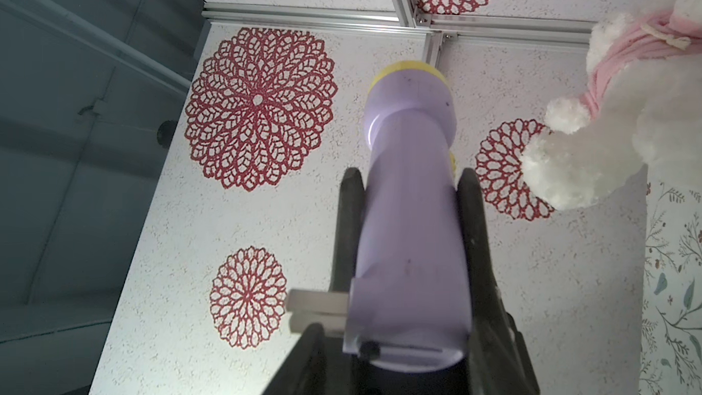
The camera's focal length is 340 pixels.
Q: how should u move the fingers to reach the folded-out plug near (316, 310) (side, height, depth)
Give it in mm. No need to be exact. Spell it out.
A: Left by twenty-three millimetres, then up by seven millimetres, then forward by five millimetres.
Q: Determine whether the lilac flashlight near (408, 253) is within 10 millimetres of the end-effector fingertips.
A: No.
